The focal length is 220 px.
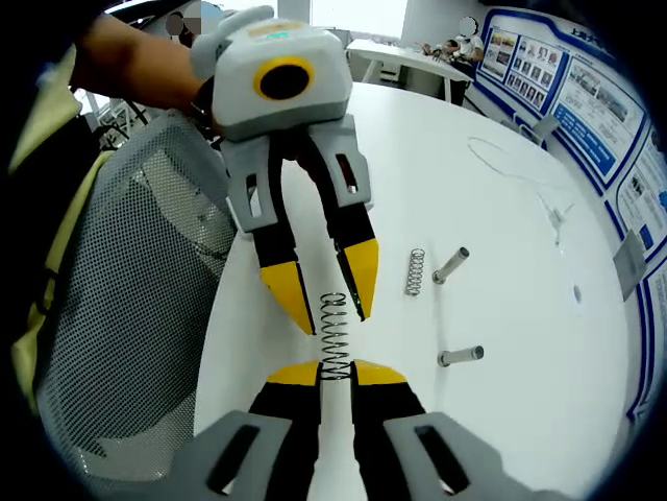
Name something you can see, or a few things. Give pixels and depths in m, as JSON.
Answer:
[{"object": "loose spring", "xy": [416, 270], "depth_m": 0.224}]

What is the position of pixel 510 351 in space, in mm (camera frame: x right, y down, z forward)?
(207, 111, 187)

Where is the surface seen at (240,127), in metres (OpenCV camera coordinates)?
(-0.055, -0.074, 0.099)

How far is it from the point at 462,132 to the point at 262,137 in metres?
0.551

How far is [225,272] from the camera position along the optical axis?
0.716 feet

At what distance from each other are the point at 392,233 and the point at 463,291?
0.110m

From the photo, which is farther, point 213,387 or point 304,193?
point 304,193

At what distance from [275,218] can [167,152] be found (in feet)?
0.583

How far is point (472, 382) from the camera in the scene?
0.172m

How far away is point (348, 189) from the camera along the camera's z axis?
0.125 metres

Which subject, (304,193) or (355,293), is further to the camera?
(304,193)

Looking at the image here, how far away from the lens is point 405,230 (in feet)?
0.849

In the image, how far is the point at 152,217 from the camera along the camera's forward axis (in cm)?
16.2

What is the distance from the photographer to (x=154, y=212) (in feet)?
0.538

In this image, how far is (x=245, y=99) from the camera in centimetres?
7.9

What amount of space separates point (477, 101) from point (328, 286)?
449.0 centimetres

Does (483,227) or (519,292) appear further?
(483,227)

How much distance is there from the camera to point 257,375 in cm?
17.1
